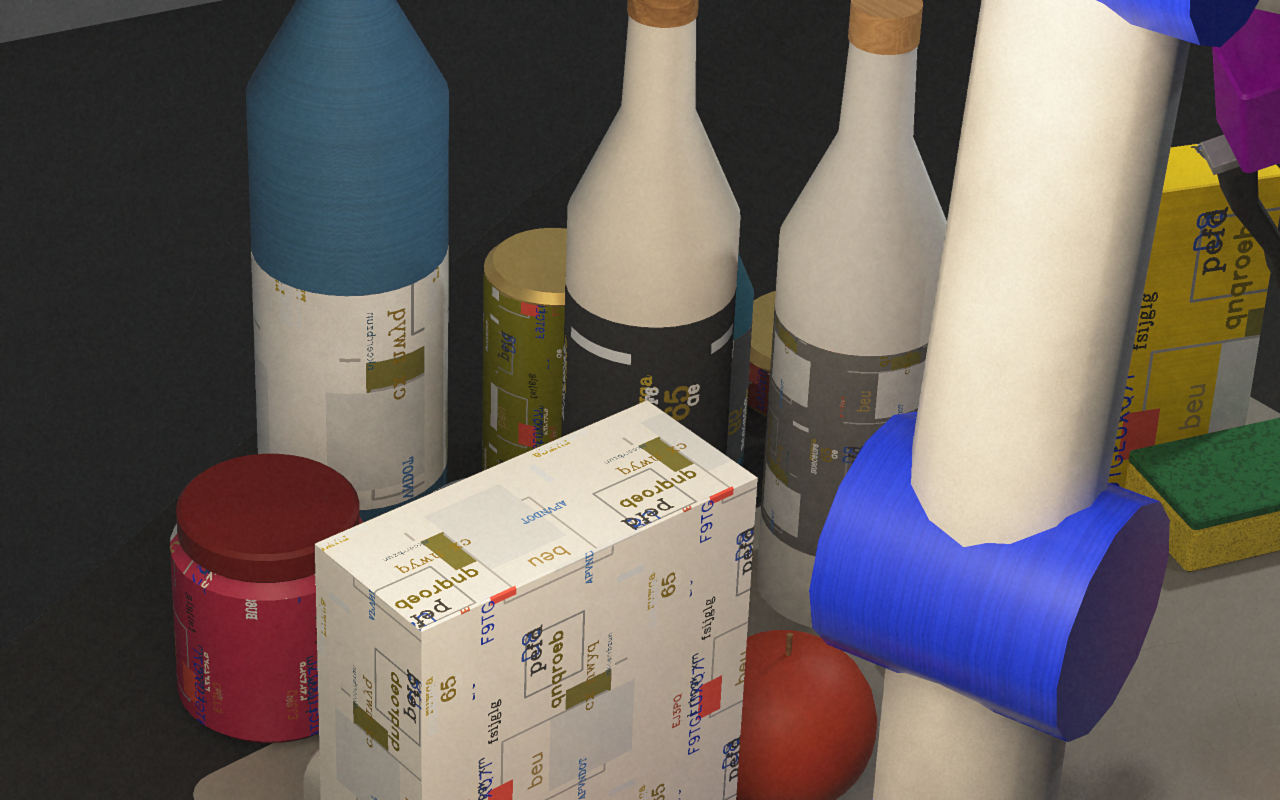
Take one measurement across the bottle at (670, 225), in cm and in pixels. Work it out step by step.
Real size ≈ 7.5 cm
Edge pixels: (567, 219), (739, 229)
Size in the image = sqrt((739 - 567)^2 + (229 - 219)^2) = 172 px
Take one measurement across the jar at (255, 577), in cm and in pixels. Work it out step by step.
Real size ≈ 12.2 cm
Edge pixels: (223, 733), (282, 454)
Size in the image = sqrt((282 - 223)^2 + (733 - 454)^2) = 285 px
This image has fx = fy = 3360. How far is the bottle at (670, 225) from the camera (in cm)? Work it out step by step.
Distance = focal length * real size / size in the image = 3360 * 7.5 / 172 = 146.5 cm
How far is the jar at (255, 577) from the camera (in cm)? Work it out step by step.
Distance = focal length * real size / size in the image = 3360 * 12.2 / 285 = 143.8 cm
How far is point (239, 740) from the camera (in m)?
1.453
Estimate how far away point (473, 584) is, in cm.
120.2
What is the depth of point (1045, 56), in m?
1.107
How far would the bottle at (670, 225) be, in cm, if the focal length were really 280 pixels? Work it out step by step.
Distance = focal length * real size / size in the image = 280 * 7.5 / 172 = 12.2 cm
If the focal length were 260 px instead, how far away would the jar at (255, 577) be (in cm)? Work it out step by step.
Distance = focal length * real size / size in the image = 260 * 12.2 / 285 = 11.1 cm
